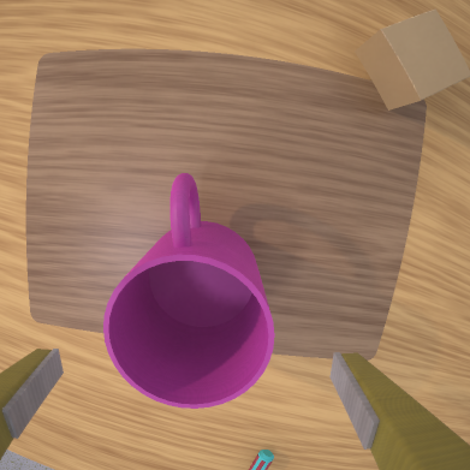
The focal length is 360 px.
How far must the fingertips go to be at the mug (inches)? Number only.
6.4
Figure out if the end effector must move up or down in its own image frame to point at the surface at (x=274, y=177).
up
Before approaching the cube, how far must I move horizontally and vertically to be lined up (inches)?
5.2 right, then 5.7 up
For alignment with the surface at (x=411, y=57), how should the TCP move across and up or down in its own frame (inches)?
5.1 right, then 5.8 up
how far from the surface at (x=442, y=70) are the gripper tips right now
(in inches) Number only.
9.2
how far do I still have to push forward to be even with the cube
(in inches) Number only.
4.0
